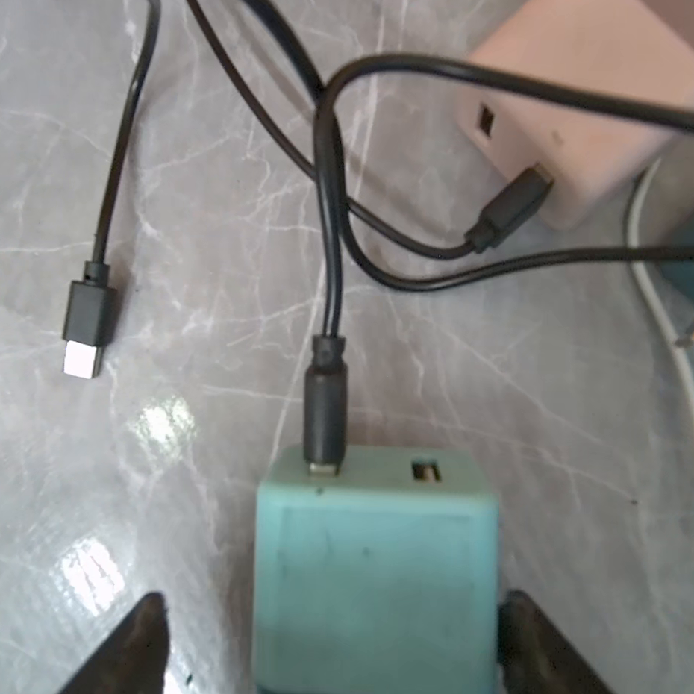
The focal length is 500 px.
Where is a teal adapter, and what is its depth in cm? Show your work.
Location: (377, 541)
Endpoints: (254, 604), (496, 610)
Size in the image = √((496 - 254)² + (610 - 604)²) = 242 px
Actual size ≈ 4.1 cm
Depth = focal length × actual size / size in the image = 500 × 4.1 / 242 = 8.5 cm
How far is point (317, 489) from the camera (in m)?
0.088
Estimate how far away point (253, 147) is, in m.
0.134
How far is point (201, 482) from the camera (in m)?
0.118
